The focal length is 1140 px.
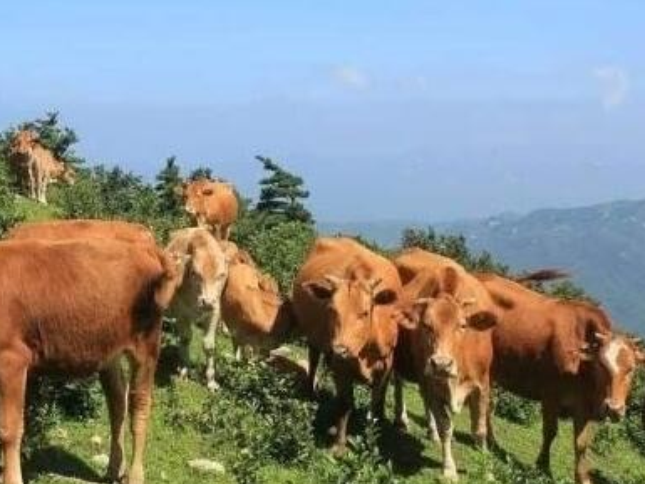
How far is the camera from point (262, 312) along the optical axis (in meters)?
18.9

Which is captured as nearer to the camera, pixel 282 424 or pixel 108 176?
pixel 282 424

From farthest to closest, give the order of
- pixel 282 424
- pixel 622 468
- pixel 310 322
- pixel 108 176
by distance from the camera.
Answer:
pixel 108 176
pixel 622 468
pixel 310 322
pixel 282 424

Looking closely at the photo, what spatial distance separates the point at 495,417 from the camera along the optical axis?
2161 cm

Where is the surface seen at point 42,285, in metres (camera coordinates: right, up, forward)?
(-2.76, -0.43, 11.13)

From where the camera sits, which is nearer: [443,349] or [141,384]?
[141,384]

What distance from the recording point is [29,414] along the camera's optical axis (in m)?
12.0

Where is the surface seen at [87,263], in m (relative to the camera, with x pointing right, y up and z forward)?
(-2.39, -0.22, 11.52)

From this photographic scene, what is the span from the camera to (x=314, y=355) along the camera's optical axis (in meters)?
18.2

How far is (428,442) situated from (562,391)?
7.33ft

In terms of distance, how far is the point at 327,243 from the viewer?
65.1 ft

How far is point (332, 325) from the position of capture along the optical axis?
16.1m

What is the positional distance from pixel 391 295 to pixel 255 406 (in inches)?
103

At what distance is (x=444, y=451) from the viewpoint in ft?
53.3

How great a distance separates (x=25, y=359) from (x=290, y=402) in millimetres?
5487

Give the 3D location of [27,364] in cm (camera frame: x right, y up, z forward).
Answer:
(-285, -119, 1094)

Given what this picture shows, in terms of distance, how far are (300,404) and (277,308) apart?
3578 mm

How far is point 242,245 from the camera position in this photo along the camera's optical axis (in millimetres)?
29534

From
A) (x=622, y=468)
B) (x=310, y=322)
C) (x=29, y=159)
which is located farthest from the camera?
(x=29, y=159)

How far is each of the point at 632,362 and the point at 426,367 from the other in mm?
3416

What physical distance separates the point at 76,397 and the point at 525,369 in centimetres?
766

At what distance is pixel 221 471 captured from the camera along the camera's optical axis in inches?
543

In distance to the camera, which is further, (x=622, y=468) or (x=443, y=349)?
(x=622, y=468)
